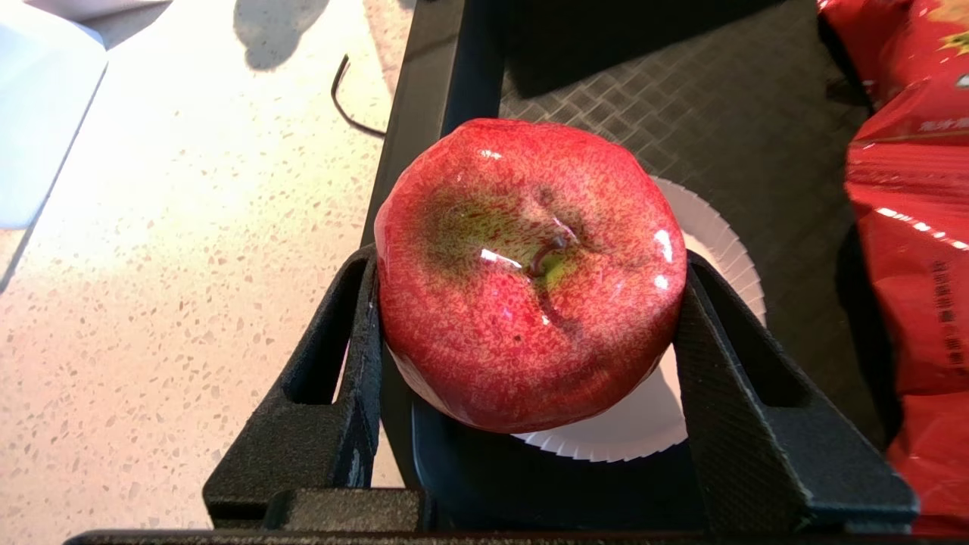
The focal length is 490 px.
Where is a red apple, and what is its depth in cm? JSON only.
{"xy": [553, 341], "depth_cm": 9.6}
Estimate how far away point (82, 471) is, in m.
0.20
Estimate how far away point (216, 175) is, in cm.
24.5
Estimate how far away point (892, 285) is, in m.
0.12
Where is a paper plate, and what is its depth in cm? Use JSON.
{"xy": [640, 426], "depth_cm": 15.1}
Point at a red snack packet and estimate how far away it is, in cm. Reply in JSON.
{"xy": [896, 142], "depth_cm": 13.2}
